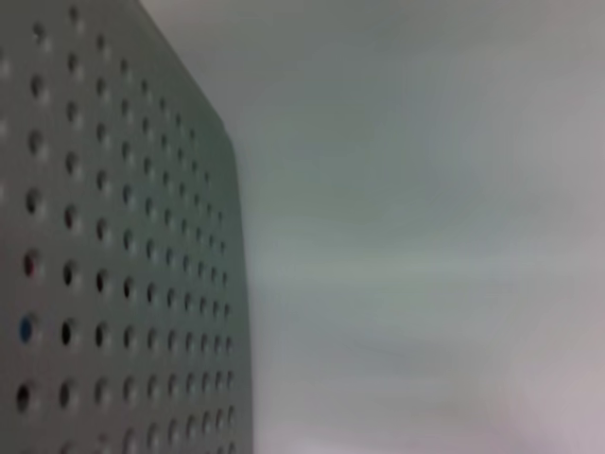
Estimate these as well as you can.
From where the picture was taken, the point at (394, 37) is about 22 cm away.
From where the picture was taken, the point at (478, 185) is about 21 cm away.
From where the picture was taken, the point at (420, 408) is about 19 cm away.
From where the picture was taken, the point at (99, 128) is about 12 cm away.
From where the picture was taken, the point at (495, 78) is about 21 cm away.
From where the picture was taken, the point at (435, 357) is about 20 cm away.
